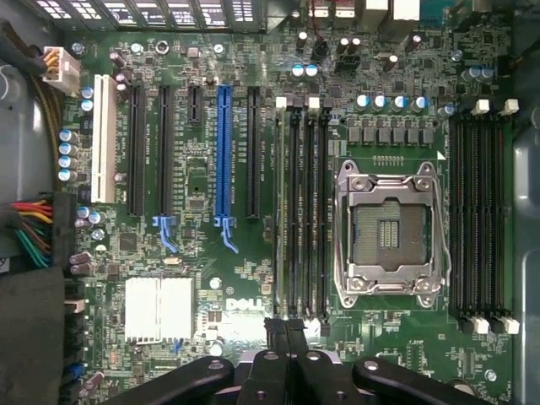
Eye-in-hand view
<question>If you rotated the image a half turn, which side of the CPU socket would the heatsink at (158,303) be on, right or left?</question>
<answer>right</answer>
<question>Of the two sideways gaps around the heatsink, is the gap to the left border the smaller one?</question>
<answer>yes</answer>
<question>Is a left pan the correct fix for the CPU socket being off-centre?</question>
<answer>no</answer>
